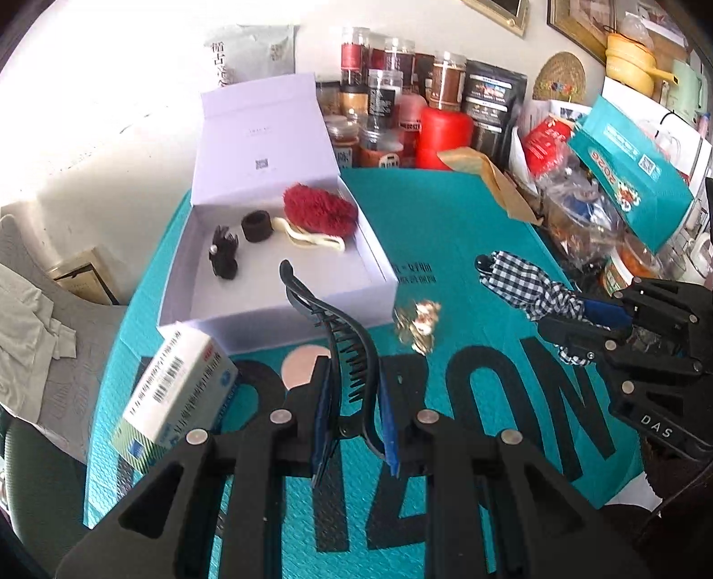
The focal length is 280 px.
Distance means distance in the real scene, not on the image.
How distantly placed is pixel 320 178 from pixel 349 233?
11.3 cm

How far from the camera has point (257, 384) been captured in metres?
0.234

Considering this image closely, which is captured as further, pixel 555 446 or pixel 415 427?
pixel 555 446

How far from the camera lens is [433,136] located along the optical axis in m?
0.438

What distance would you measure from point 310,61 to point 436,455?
0.667 meters

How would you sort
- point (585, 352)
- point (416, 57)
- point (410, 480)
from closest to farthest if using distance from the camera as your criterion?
point (585, 352), point (410, 480), point (416, 57)

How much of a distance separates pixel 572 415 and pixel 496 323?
143mm

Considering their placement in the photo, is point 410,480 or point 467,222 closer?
point 410,480

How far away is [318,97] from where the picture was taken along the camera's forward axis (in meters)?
0.463

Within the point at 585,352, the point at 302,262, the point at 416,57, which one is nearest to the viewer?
the point at 585,352

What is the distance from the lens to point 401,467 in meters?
0.068

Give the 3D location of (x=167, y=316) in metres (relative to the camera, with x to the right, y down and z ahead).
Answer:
(-0.182, 0.026, 0.222)

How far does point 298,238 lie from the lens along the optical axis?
345 millimetres

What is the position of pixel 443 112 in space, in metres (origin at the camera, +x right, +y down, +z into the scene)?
(0.160, -0.323, 0.415)

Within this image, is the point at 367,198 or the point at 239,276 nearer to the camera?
the point at 239,276

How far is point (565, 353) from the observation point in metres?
0.131

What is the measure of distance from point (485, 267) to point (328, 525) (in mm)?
215

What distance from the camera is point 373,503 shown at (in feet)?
0.549

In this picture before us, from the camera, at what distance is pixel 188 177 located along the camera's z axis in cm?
53.6

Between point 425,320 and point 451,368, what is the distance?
6.0 centimetres

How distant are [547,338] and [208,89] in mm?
654

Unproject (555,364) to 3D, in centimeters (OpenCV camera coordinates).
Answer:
(22.3, 8.4, 24.5)

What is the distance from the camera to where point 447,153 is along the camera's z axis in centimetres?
40.7
